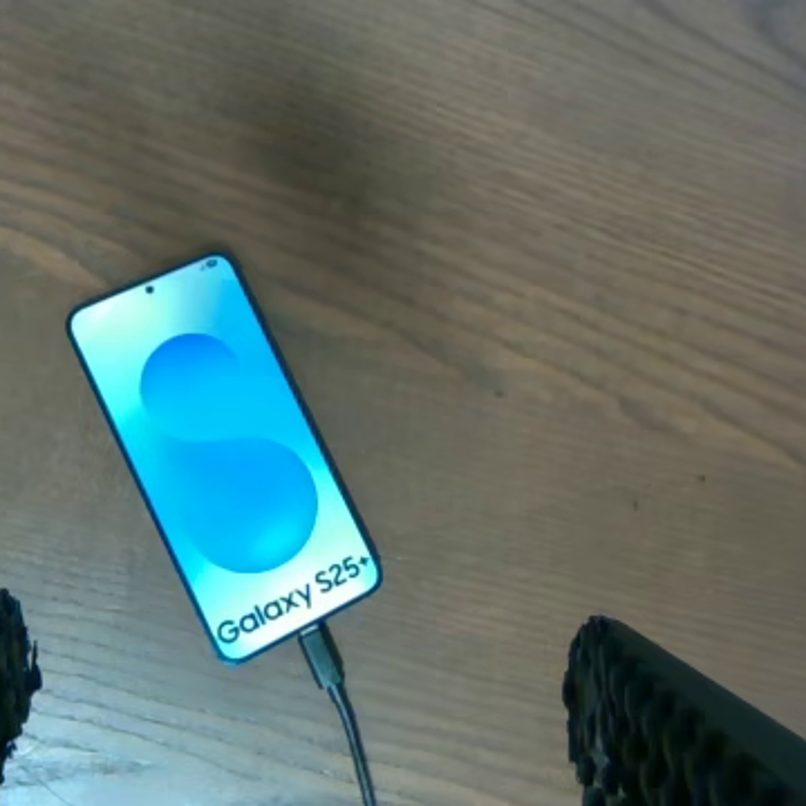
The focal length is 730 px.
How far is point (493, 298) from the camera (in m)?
0.342
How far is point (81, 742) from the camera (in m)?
0.281
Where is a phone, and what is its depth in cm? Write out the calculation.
Position in the image: (200, 401)
Opposite edges: (144, 279), (307, 626)
Size in pixels = √((307 - 144)² + (626 - 279)²) = 383 px
Real size ≈ 15.8 cm
Distance = focal length · real size / size in pixels = 730 · 15.8 / 383 = 30.1 cm
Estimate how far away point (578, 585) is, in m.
0.327
